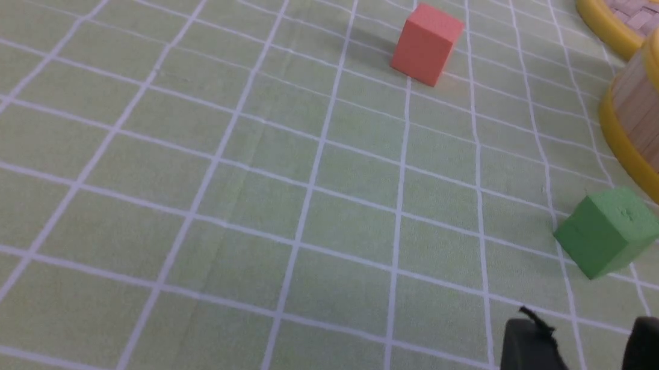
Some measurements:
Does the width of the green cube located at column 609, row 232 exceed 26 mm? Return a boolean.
true

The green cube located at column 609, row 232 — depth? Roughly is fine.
28 cm

